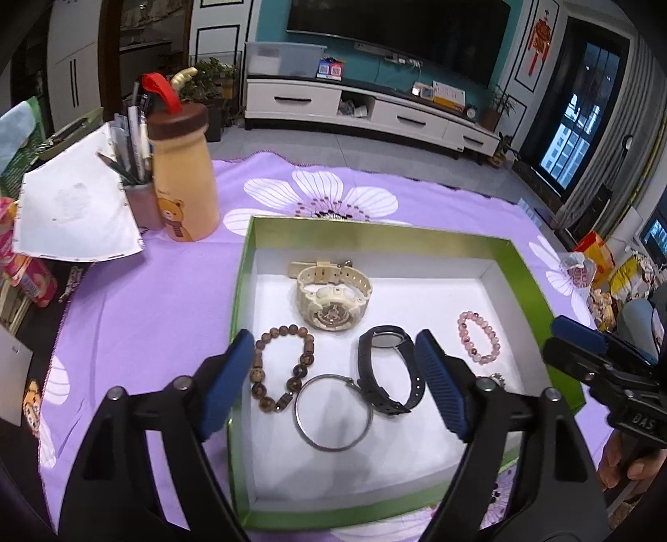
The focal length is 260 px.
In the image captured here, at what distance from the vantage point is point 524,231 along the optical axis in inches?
16.79

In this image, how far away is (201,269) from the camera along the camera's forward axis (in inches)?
9.18

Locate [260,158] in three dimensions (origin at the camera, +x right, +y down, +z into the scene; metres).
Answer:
(-0.115, -0.166, 0.367)

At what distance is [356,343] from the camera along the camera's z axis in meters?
0.214

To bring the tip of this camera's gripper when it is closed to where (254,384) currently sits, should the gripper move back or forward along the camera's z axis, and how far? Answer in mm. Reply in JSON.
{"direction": "forward", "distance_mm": 40}

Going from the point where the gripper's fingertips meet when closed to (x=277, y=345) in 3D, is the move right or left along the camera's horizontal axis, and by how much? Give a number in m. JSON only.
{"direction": "left", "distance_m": 0.046}

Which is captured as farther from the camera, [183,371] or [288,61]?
[288,61]

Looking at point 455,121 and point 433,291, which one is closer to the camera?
point 433,291

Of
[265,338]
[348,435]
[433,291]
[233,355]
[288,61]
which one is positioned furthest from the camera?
[288,61]

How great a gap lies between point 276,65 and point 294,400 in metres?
1.708

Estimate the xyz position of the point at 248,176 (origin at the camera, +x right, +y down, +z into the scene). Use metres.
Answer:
(-0.125, -0.129, 0.349)

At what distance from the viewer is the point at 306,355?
0.640 feet

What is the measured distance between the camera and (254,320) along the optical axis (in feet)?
0.688

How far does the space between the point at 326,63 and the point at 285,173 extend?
149.2 cm

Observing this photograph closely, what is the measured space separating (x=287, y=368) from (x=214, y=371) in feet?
0.378

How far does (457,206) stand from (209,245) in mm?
401

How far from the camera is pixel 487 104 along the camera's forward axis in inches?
65.62

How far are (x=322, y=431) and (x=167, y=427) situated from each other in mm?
140

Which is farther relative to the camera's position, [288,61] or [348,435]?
[288,61]

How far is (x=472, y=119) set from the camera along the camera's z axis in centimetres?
165.1

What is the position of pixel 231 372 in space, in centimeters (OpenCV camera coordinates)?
(-4.0, 4.2, 8.8)

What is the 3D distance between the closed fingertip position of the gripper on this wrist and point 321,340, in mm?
85

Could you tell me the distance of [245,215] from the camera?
0.297 metres

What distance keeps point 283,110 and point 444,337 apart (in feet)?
5.440

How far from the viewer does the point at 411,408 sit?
180 mm

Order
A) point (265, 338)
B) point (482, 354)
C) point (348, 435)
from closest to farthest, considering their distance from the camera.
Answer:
point (348, 435), point (265, 338), point (482, 354)

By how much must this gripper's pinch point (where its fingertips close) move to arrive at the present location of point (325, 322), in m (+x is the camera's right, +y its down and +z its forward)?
(-0.006, 0.013, 0.075)
